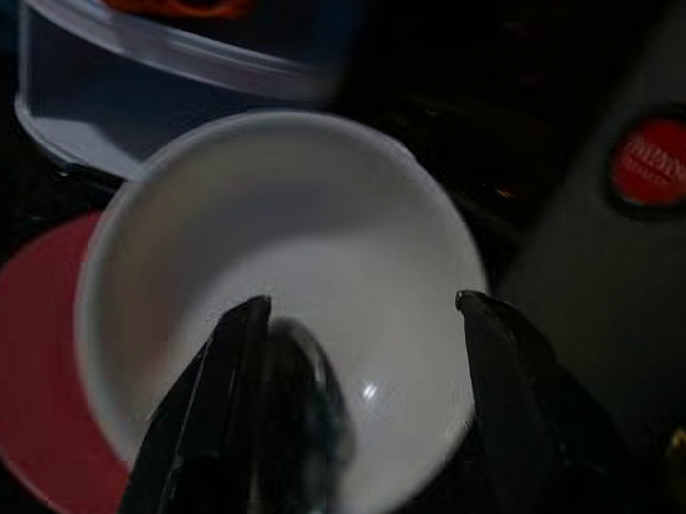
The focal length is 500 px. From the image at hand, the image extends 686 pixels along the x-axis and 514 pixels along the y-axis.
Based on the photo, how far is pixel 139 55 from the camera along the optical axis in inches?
10.10

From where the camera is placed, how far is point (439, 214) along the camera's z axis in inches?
5.34

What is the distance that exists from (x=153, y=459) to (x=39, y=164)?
345 millimetres

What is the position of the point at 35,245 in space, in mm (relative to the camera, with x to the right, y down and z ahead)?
(-139, -5, 219)

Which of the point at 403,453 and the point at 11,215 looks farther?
the point at 11,215

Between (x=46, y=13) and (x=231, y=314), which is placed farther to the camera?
(x=46, y=13)

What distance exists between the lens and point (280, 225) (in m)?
0.143

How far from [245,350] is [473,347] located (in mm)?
46

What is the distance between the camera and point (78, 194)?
333 mm

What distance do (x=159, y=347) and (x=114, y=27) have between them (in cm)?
19.9

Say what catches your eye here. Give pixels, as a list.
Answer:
- spoon [292,440]

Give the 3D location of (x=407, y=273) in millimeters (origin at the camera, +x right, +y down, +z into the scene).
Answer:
(18, 5, 142)

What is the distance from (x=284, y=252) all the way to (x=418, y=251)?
0.038 m

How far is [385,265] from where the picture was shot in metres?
0.146

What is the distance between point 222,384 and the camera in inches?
3.04

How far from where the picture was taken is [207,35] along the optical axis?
0.254m

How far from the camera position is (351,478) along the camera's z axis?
130 millimetres

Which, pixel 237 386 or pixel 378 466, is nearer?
pixel 237 386
